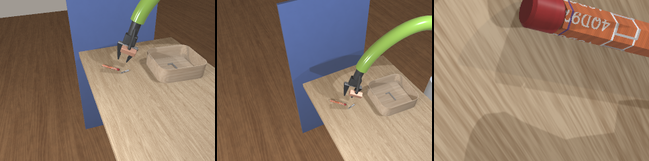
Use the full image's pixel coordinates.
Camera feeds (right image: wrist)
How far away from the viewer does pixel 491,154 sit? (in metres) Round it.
About 0.12 m from the camera.
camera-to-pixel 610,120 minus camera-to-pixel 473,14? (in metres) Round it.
Looks like 0.03 m.
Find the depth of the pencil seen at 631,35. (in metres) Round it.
The pencil seen at 631,35 sits about 0.11 m away.
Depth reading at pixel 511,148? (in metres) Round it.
The depth is 0.12 m.
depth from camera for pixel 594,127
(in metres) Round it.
0.13 m or so.
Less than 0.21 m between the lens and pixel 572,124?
Yes
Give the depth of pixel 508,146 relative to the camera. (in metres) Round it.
That's 0.12 m.
